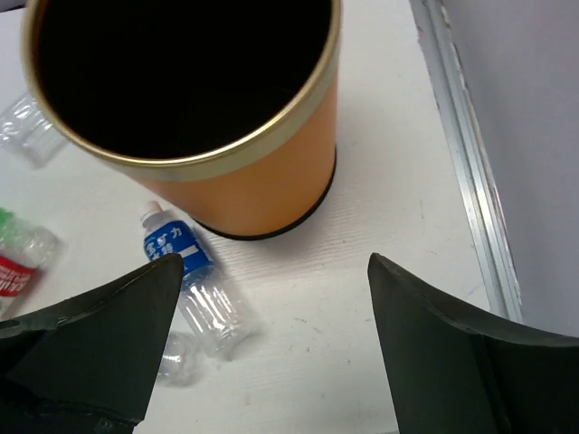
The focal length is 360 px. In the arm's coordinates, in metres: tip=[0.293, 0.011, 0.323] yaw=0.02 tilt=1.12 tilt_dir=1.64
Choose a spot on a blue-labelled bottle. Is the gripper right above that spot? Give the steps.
Blue-labelled bottle: pixel (218, 316)
Where the gripper would land: (309, 290)
Gap right in the image: about -0.118 m
Gap up in the image: about -0.033 m
Image right, in the arm's axes = (cos(yaw), sin(yaw)) = (cos(0.02), sin(0.02)) = (1.000, 0.020)
Image up, in the arm's axes = (-sin(yaw), cos(yaw)) = (-0.020, 1.000)
Move = gap right * image right + gap up * image up = -0.118 * (1.000, 0.020) + (-0.033) * (-0.020, 1.000) = (-0.117, -0.035) m
Target = tip + move = (0.293, 0.011) + (-0.117, -0.035) = (0.176, -0.024) m
Length of the move = sqrt((-0.117)^2 + (-0.035)^2) = 0.122 m
Lined up (within 0.02 m)? 0.122 >= 0.02, so no
